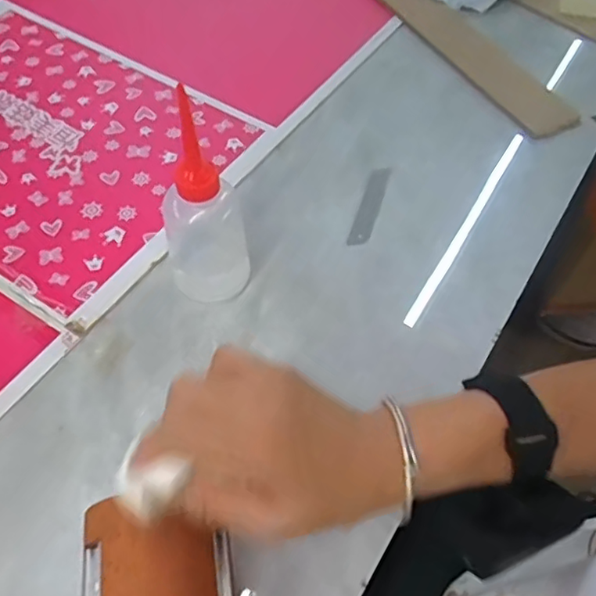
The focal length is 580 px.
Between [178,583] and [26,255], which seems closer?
[178,583]

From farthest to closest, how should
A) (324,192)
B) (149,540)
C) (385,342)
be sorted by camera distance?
(324,192)
(385,342)
(149,540)

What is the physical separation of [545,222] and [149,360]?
381mm

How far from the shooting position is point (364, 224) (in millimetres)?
531

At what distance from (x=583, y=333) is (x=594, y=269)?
477 millimetres

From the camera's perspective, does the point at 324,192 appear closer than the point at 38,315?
No

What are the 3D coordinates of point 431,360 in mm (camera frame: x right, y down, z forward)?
(100, 47, 433)

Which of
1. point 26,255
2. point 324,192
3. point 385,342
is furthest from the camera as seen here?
point 324,192

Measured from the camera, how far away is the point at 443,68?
66.0 centimetres

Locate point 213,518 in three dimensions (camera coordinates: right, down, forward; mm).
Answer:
(-38, 99, 262)

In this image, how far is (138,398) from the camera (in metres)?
0.42

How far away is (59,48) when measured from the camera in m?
0.66

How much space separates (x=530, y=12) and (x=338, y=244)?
1.594 feet

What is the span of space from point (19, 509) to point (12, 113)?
15.80 inches

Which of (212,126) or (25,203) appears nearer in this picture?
(25,203)

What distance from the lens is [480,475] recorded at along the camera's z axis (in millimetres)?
293

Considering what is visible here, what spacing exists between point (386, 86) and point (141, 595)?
557 mm

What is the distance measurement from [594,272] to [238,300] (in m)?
0.65

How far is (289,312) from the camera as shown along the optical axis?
0.47 meters

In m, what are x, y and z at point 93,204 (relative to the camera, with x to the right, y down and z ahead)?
(-0.184, -0.084, 0.524)

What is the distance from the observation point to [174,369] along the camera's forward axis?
17.34 inches

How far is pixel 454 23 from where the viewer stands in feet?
2.40

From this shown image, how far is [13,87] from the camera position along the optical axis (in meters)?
0.62
